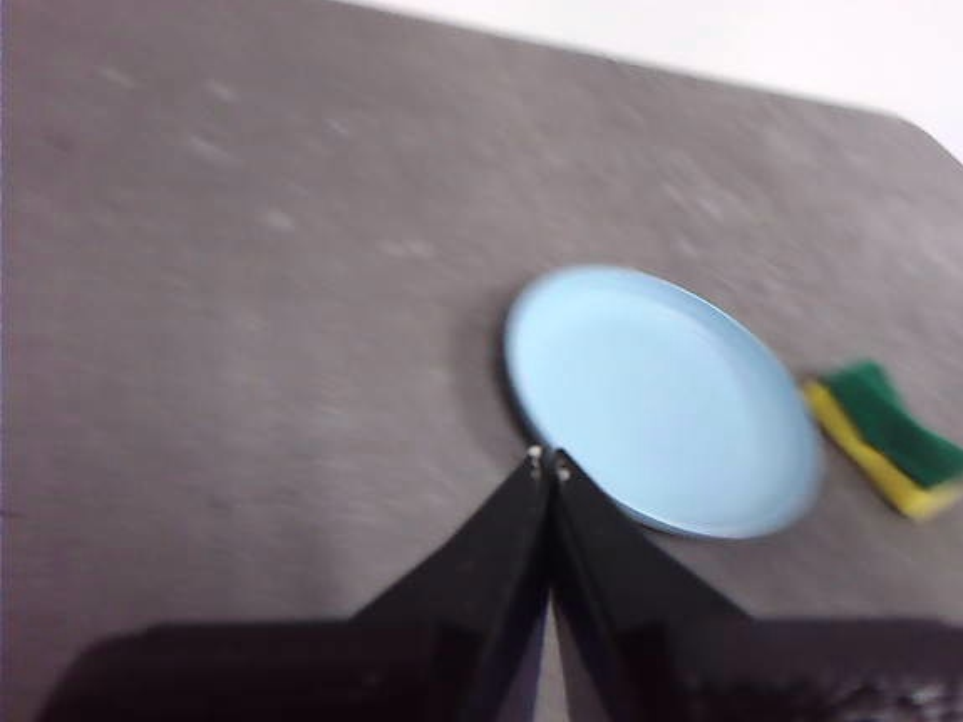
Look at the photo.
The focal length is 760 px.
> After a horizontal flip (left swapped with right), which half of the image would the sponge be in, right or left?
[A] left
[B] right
[A] left
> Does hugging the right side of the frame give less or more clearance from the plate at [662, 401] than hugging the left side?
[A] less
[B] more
[A] less
